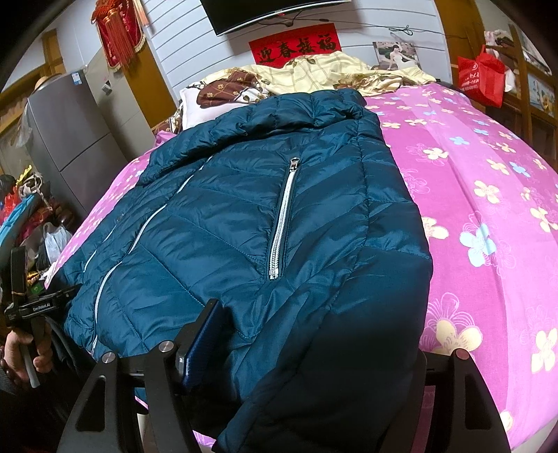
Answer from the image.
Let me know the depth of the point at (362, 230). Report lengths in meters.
Close to 0.13 m.
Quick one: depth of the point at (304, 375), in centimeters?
Roughly 6 cm from the viewpoint.
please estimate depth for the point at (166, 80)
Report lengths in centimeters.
100 cm or so.
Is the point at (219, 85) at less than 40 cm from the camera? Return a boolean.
False
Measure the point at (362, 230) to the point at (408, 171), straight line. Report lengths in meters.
~0.14 m
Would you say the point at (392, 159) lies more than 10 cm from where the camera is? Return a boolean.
True
